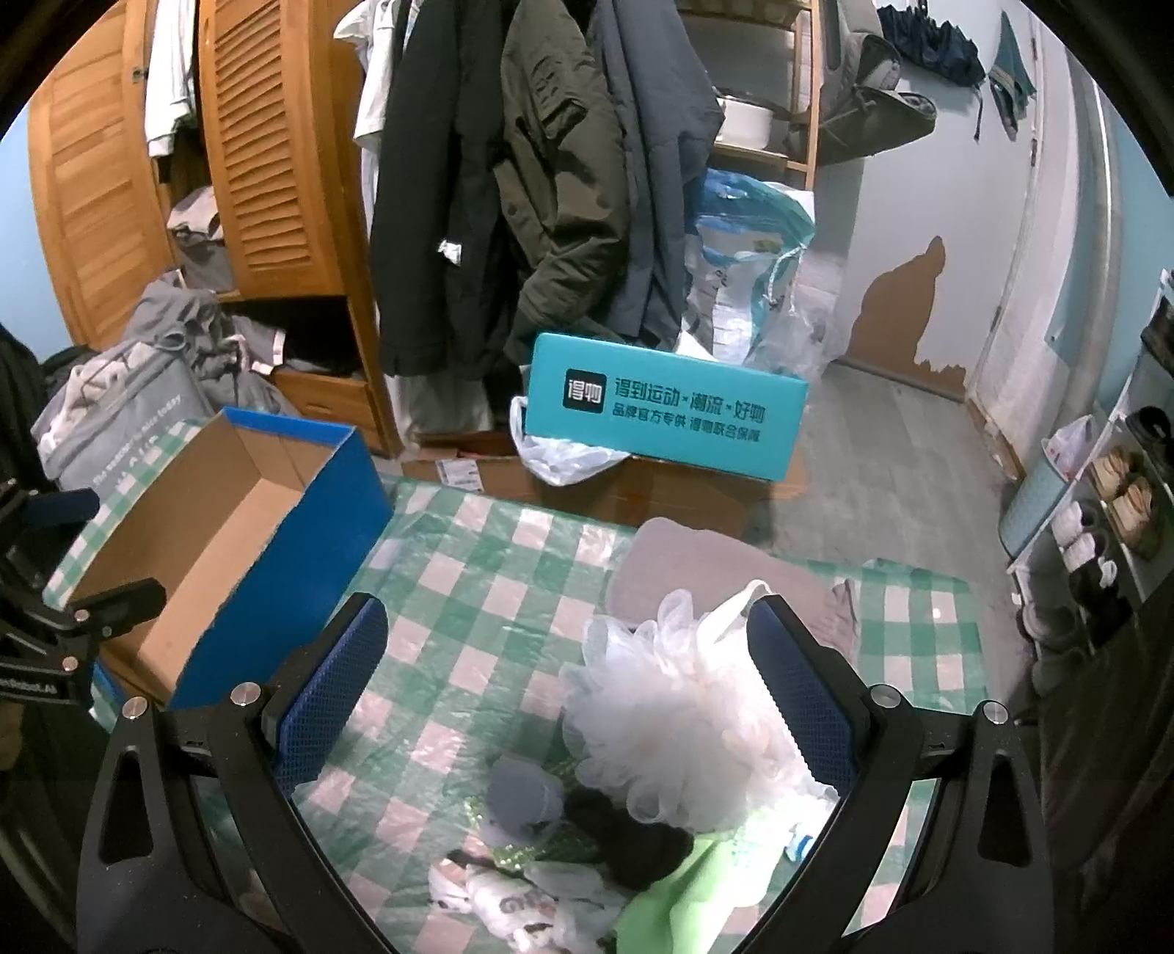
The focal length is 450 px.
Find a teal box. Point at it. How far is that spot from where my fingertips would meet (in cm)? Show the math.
Where the fingertips would meet: at (572, 600), depth ~ 12.9 cm
Teal box: at (661, 408), depth ~ 53.5 cm
Ahead = object depth - fingertip depth = 53.5 - 12.9 = 40.6 cm
Right of the fingertips ~ 11.1 cm
Down from the fingertips ~ -11.7 cm
Straight-line distance = sqrt(ahead**2 + right**2 + down**2) = sqrt(40.6**2 + 11.1**2 + (-11.7)**2) = 43.7 cm
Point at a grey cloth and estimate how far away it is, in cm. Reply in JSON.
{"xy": [705, 573], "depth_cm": 33.5}
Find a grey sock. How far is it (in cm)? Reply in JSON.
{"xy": [525, 797], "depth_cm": 20.9}
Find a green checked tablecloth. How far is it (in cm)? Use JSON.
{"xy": [470, 588], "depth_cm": 37.1}
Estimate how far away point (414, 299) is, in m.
0.602
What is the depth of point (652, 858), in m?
0.188
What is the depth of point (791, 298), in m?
0.441
